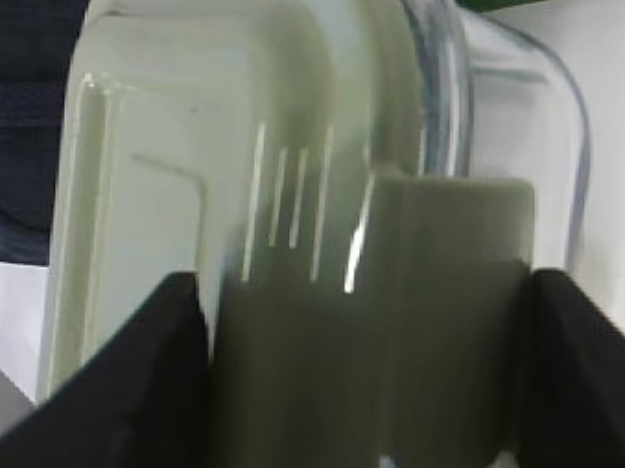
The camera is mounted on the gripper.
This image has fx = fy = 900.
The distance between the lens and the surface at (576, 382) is 9 centimeters.
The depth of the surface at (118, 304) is 15 centimeters.
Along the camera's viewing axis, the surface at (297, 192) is 11 centimeters out.
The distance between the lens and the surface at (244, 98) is 12 centimeters.
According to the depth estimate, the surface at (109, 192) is 15 centimeters from the camera.
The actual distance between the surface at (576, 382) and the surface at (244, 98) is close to 5 centimeters.
